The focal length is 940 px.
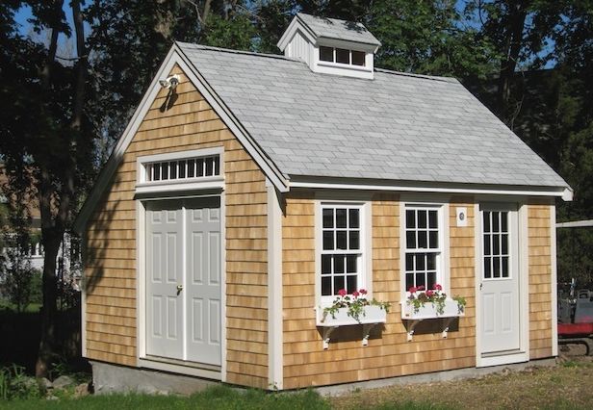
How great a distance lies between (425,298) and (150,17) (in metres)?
10.9

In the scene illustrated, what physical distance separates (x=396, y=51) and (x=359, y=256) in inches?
494

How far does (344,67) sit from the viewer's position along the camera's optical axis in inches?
607

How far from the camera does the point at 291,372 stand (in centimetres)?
1175

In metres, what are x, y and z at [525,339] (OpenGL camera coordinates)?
(3.60, -2.12, -14.77)

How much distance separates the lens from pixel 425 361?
1337 cm

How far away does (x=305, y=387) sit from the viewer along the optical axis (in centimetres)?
1189

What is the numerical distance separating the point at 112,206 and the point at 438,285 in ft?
17.8

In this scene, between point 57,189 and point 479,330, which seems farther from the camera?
point 57,189

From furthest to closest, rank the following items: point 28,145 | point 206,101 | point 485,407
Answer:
1. point 28,145
2. point 206,101
3. point 485,407

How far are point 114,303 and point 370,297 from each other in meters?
4.59

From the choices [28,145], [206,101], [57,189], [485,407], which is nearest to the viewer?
[485,407]

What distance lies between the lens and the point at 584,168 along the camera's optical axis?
20766mm

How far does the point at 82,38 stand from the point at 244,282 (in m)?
8.65

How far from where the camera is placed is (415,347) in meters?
13.2

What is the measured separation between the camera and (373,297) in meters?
12.7

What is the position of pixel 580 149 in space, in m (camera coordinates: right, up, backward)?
(6.47, 1.26, -21.31)

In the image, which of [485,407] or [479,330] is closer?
[485,407]

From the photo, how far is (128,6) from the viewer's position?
20.5 m

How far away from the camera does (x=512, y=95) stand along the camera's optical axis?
27.2 metres

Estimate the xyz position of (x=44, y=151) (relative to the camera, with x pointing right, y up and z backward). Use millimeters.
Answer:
(-3965, 842, -14766)

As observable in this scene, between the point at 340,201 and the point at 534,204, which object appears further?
the point at 534,204

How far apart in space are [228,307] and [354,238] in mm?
1930
